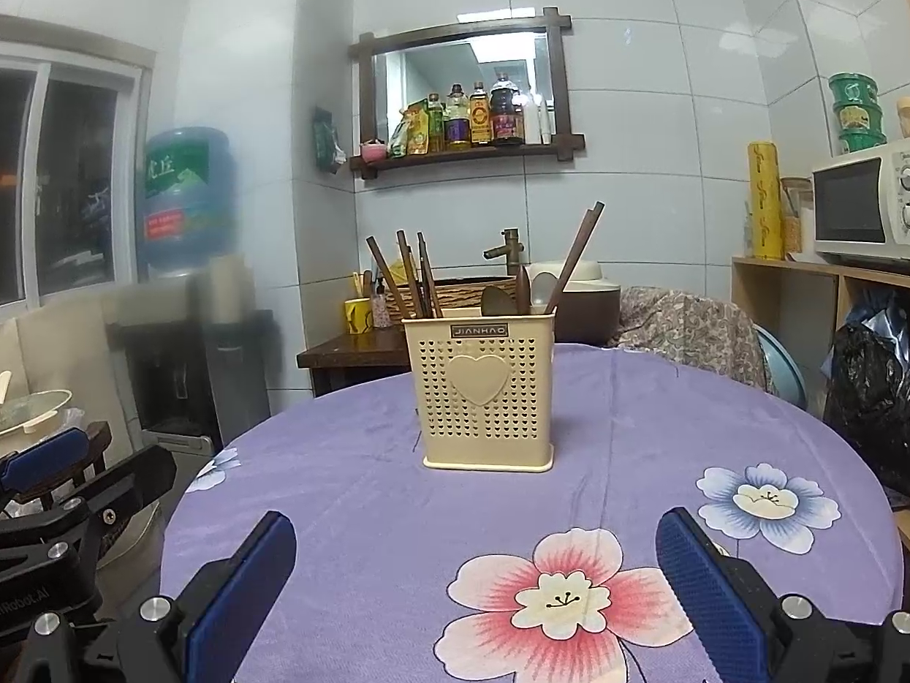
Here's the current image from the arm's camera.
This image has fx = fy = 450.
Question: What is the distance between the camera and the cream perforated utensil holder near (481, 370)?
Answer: It's roughly 40.7 cm from the lens.

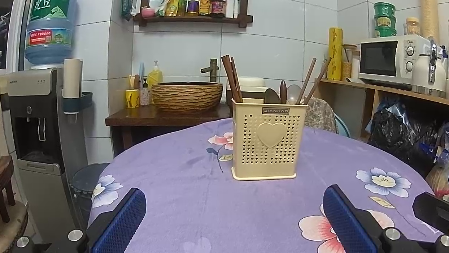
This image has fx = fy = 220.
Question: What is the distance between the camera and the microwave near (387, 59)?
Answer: It's roughly 89.5 cm from the lens.

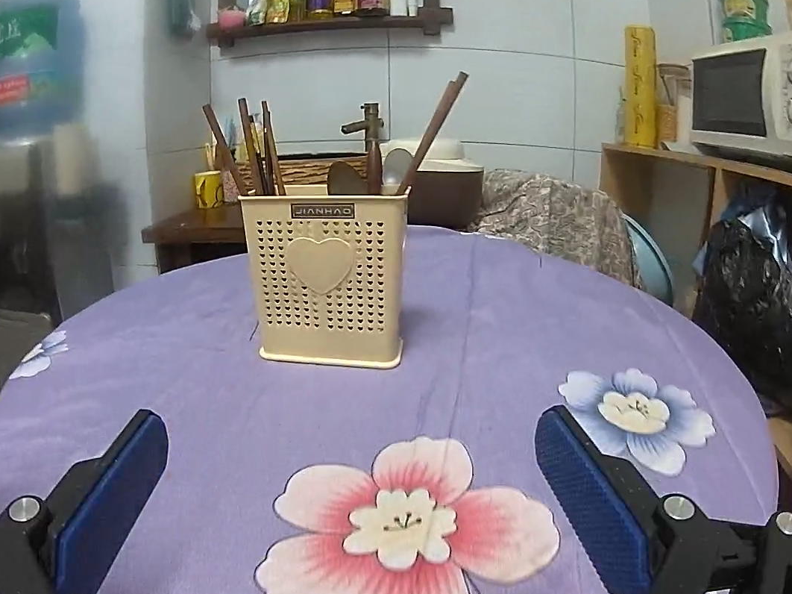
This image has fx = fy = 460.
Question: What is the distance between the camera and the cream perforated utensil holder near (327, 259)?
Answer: It's roughly 37.3 cm from the lens.

